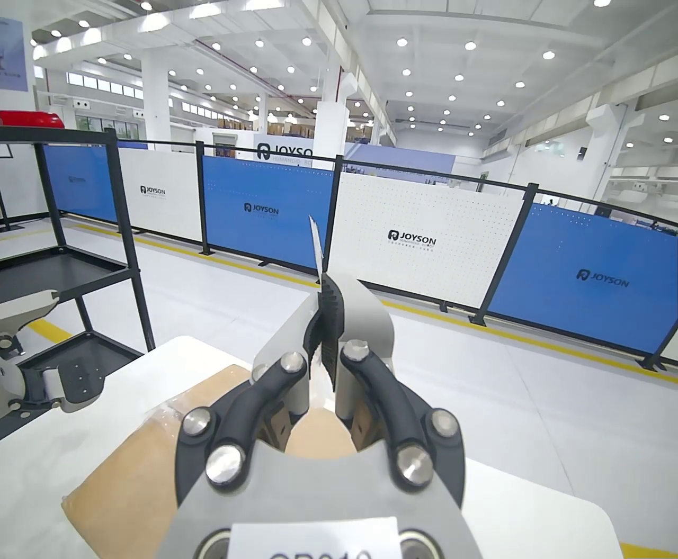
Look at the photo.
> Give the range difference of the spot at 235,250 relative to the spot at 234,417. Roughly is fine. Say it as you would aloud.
two hundred sixty-nine centimetres
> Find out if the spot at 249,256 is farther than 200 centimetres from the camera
yes
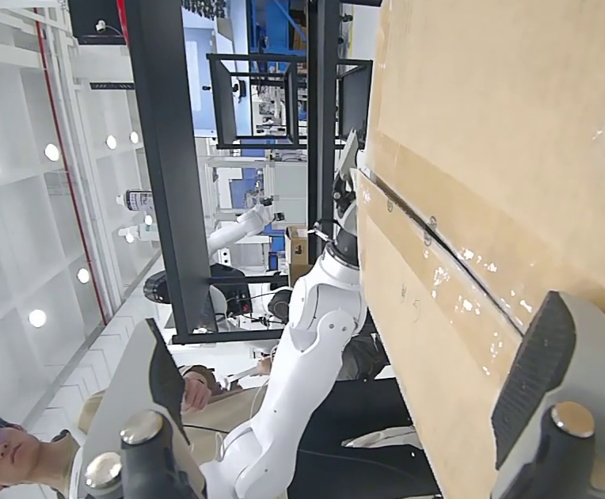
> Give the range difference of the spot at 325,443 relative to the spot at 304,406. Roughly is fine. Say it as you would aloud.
thirty-three centimetres
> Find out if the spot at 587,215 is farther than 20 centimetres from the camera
no
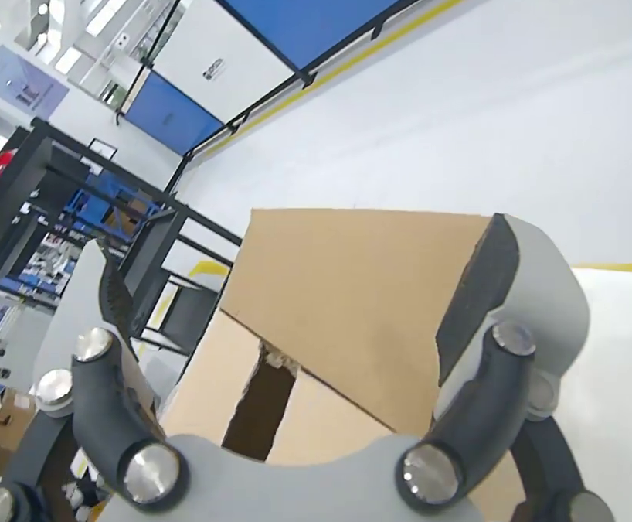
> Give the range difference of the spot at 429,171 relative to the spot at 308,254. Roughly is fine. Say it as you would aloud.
one hundred nine centimetres
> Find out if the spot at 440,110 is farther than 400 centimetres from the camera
no
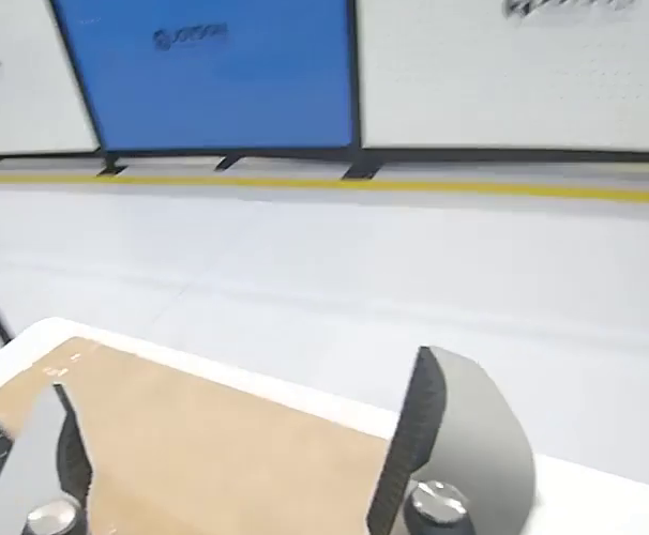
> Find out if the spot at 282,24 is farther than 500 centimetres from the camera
no
